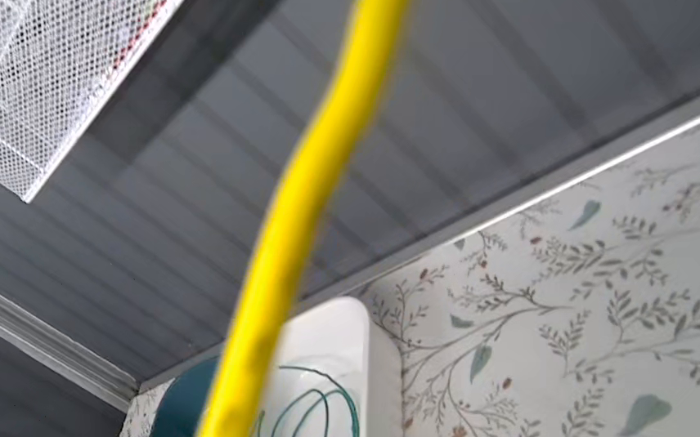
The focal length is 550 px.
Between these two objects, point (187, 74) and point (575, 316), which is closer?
point (575, 316)

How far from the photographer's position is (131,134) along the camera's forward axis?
58.2 cm

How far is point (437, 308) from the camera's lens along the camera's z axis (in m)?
0.569

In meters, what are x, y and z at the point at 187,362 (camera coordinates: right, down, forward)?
(-0.259, 0.219, 0.864)

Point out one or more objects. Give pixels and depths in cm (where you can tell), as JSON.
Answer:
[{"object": "white bin", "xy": [382, 407], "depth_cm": 47.8}, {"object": "yellow cable", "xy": [235, 407]}]

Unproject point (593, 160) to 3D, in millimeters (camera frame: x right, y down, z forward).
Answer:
(188, -41, 572)

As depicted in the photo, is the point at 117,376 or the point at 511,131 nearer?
the point at 511,131

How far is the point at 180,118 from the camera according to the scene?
0.569m

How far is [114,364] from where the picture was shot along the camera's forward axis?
0.919m

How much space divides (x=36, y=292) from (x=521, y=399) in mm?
693

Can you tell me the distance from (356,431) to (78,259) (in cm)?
45.9

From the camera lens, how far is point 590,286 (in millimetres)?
488

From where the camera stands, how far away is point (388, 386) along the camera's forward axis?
50.0 cm

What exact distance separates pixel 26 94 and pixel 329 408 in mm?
399

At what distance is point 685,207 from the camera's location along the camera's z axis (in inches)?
18.99

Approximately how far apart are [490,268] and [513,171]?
0.103 m

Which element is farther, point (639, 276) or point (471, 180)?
point (471, 180)

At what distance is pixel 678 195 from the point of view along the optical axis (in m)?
0.492
